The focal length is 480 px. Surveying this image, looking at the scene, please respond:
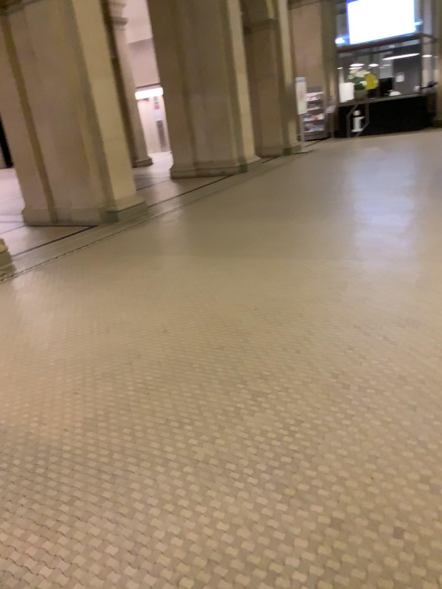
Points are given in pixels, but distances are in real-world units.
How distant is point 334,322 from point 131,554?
1904 mm

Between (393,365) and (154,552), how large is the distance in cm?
150

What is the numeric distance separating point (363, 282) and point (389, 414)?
1.63 m

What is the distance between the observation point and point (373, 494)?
173 centimetres

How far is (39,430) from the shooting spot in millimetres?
2402

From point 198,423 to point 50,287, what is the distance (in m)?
2.81

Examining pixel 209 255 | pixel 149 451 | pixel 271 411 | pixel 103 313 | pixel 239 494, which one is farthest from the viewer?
pixel 209 255

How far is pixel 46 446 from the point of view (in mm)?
2271

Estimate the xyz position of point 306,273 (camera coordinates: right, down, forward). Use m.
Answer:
(0.71, -0.12, 3.98)

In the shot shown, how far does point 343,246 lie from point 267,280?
40.0 inches

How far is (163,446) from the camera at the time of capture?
84.9 inches

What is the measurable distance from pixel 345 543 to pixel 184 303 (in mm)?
2371

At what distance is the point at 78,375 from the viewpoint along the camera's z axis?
2.88m

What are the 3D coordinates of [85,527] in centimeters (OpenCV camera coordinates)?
(-49, 87, 177)

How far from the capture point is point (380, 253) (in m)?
4.21

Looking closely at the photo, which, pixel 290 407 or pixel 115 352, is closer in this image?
pixel 290 407

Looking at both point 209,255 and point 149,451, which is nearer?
point 149,451

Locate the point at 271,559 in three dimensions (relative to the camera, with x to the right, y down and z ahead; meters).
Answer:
(0.17, 0.87, 1.55)

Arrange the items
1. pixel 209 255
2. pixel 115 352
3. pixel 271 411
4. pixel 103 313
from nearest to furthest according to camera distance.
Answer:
pixel 271 411, pixel 115 352, pixel 103 313, pixel 209 255

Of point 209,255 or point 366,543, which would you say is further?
point 209,255

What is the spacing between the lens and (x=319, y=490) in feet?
5.86

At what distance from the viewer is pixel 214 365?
2.77 meters

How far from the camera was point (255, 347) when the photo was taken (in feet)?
9.55
